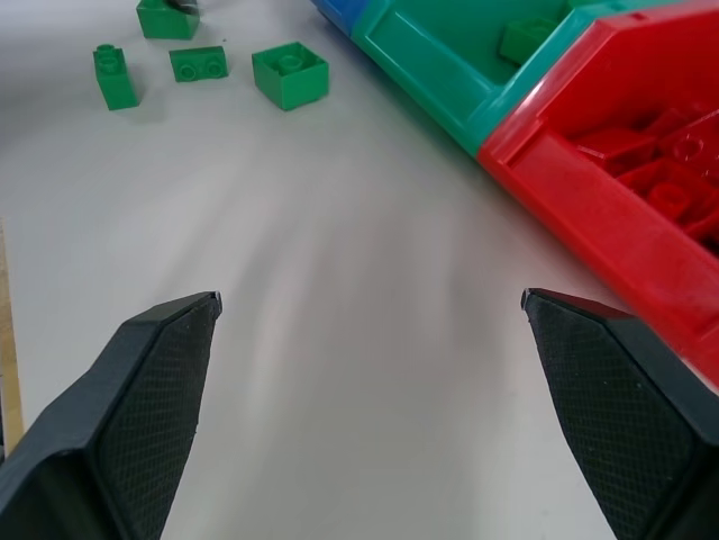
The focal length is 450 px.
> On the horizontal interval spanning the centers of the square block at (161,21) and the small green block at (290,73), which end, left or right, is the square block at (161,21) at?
Left.
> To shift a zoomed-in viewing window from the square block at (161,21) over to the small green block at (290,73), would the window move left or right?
Right.
